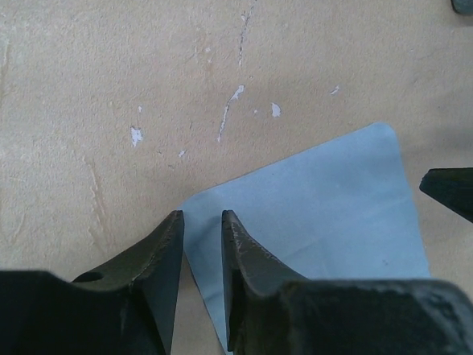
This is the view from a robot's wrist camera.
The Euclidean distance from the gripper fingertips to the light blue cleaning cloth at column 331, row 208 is 7.5 cm.
